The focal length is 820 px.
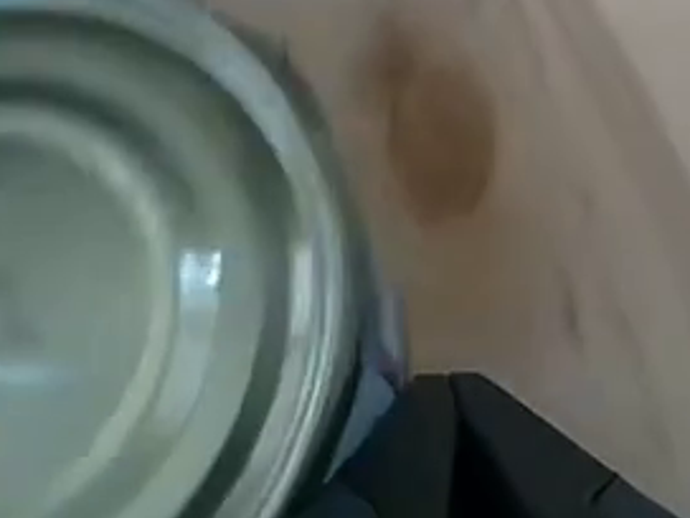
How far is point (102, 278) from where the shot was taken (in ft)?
0.322

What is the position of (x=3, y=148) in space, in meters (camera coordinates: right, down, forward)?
(-0.041, -0.013, 0.100)

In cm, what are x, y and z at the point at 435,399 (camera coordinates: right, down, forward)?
(1.0, 1.6, 9.4)

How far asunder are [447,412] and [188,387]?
29 millimetres

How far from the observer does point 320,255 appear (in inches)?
3.79

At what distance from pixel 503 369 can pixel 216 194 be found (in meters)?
0.047

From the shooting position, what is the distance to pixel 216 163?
0.324 ft

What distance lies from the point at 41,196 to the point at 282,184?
0.095 ft

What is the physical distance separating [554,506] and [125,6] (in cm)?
7.4

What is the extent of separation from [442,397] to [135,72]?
53 mm

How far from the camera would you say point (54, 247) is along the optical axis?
0.324 feet

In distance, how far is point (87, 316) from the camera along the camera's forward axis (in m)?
0.098

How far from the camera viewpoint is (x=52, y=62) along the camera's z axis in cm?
10.0

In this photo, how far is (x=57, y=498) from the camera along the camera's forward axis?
92mm

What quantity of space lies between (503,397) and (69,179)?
0.189 ft

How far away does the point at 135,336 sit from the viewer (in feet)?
0.315

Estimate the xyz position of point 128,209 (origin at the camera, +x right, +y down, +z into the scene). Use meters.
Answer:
(-0.026, -0.006, 0.099)

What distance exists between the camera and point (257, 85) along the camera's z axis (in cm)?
10.1
